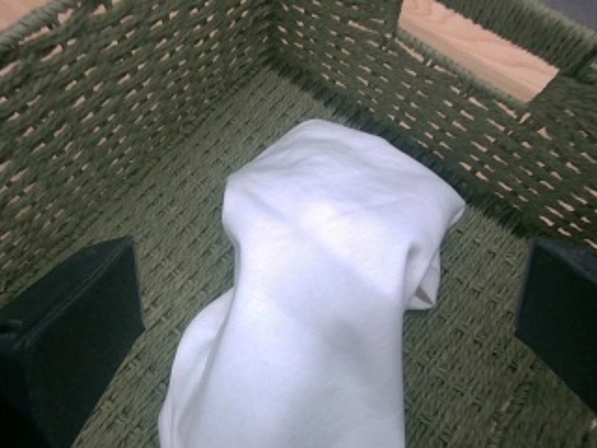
- what is distance between the spot at (540, 193) and the spot at (291, 249)
A) 28.8cm
B) 15.5cm
- B)
- ok so the spot at (532, 131) and the spot at (394, 258), which one is further away from the camera in this shot
A) the spot at (532, 131)
B) the spot at (394, 258)
- A)
- Report the depth value at the spot at (540, 193).
A) 22.7cm
B) 207.2cm
C) 99.2cm
D) 47.5cm
- A)
